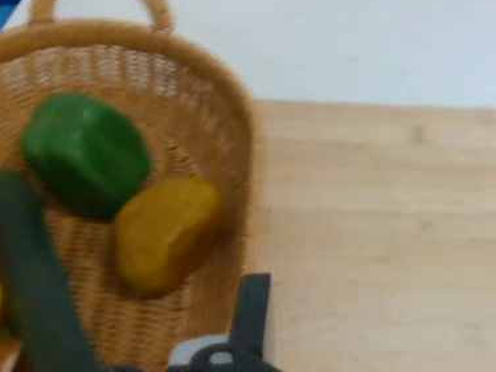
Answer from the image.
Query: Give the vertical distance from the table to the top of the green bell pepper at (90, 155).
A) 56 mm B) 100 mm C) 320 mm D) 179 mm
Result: B) 100 mm
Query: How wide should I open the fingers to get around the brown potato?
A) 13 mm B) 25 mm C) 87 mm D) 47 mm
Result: C) 87 mm
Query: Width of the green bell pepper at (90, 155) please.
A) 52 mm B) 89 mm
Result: B) 89 mm
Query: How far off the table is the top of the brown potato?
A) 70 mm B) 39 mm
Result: A) 70 mm
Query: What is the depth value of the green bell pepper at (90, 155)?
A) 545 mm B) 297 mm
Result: A) 545 mm
